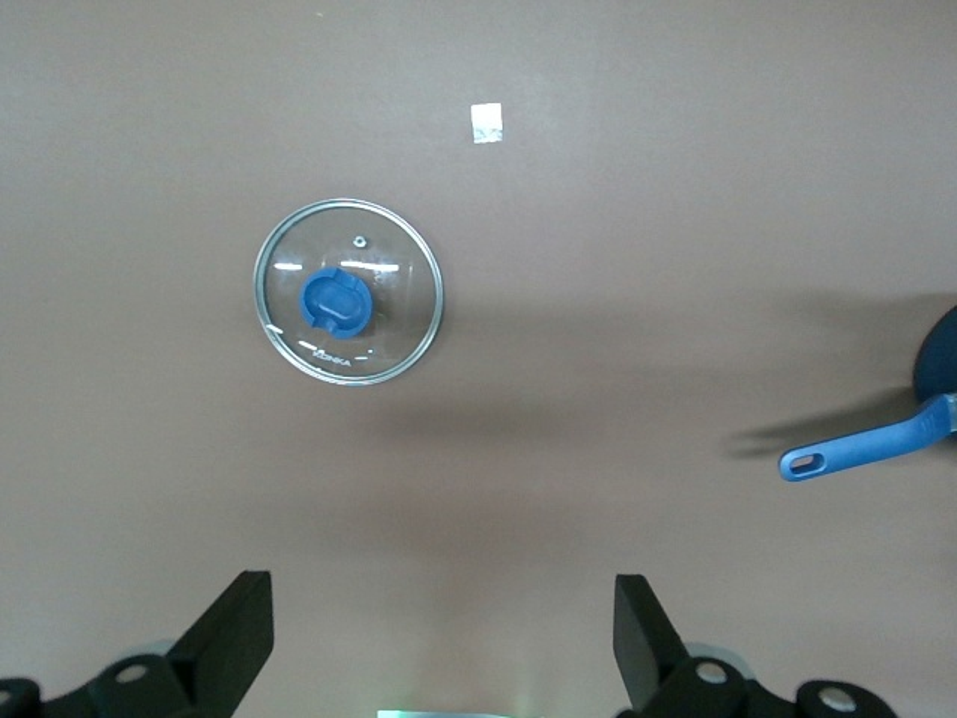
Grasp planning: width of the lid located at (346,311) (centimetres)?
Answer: 17.0 cm
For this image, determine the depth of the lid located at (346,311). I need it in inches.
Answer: 19.0 in
